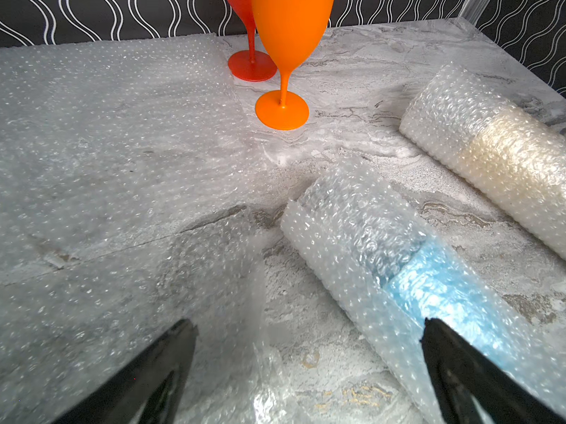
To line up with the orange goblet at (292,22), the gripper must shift left.
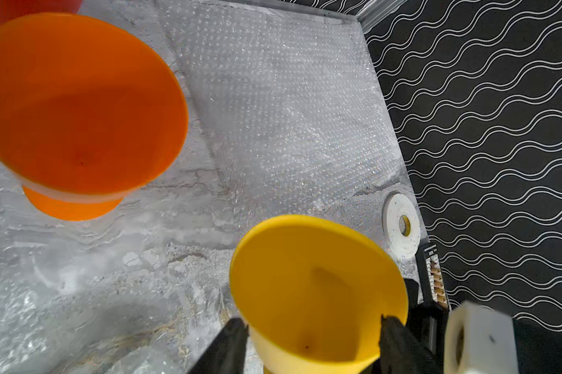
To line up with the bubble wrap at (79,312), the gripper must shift left.
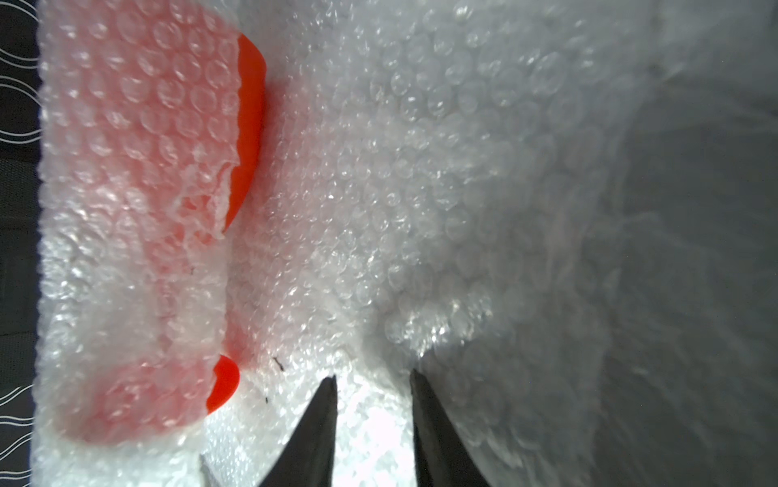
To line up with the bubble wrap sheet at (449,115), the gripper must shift right.
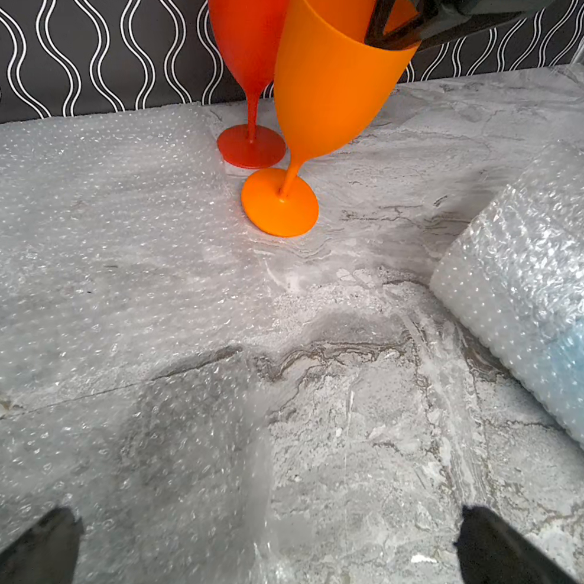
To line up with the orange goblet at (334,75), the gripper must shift right.
